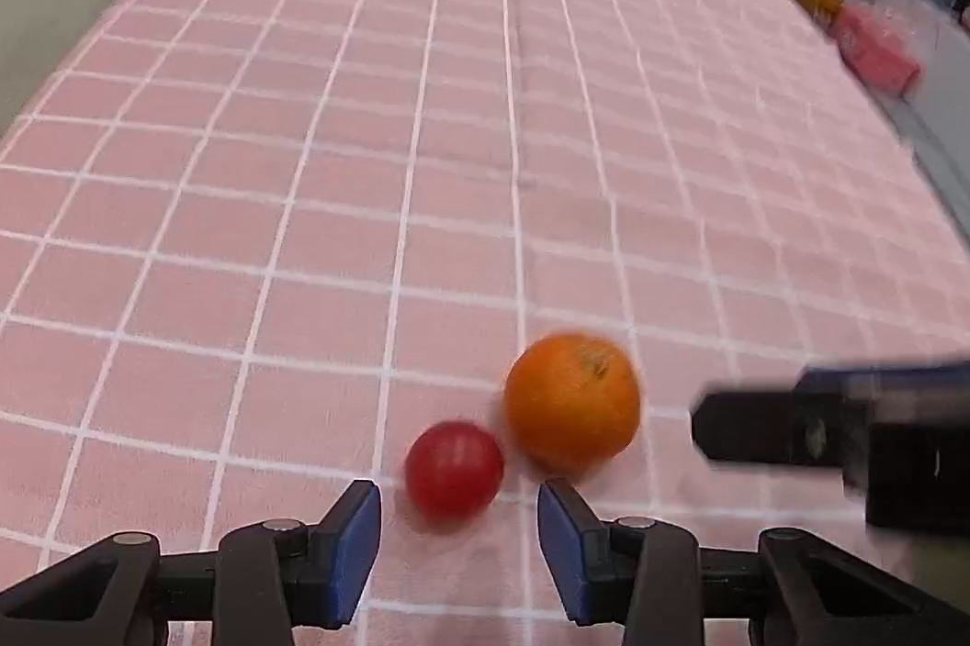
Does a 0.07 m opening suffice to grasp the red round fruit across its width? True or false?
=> True.
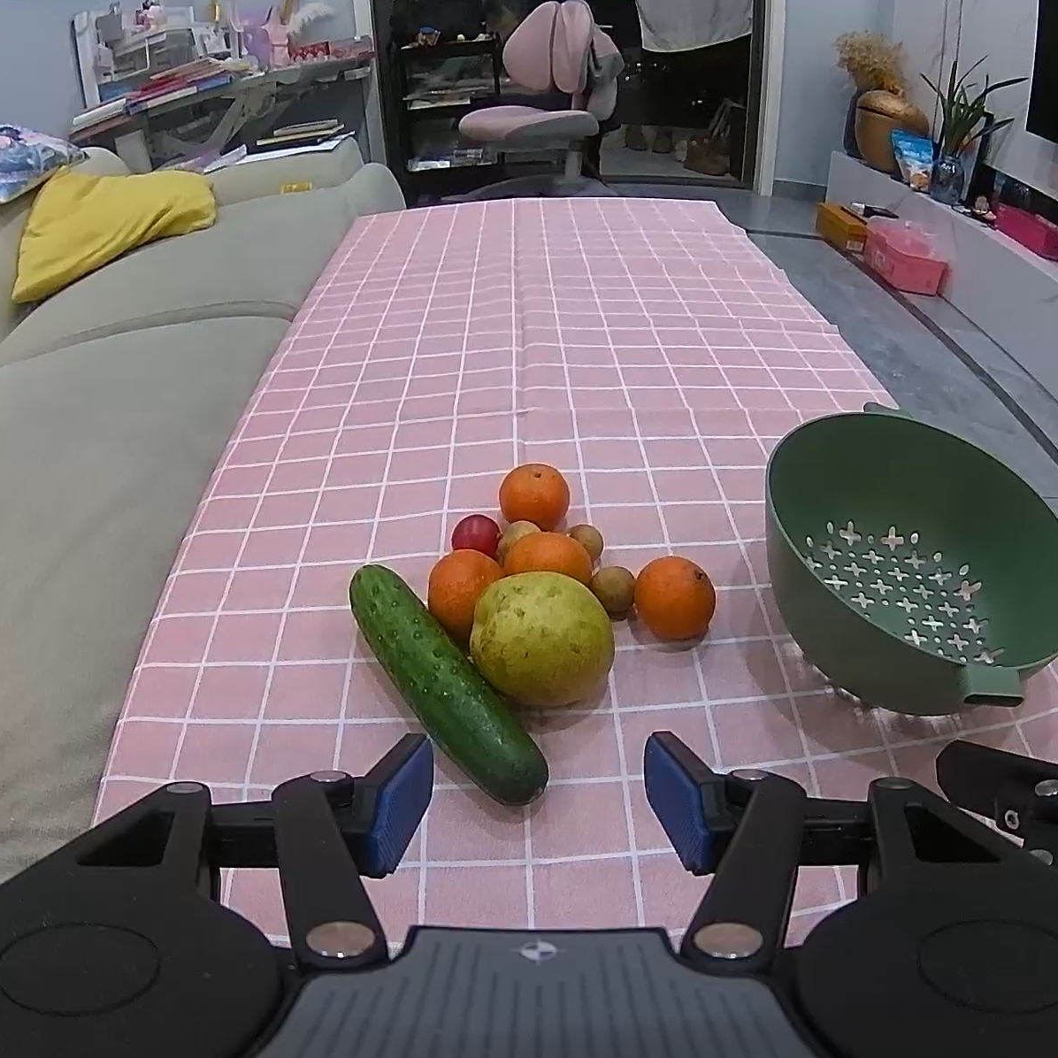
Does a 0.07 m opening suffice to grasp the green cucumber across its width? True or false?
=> True.
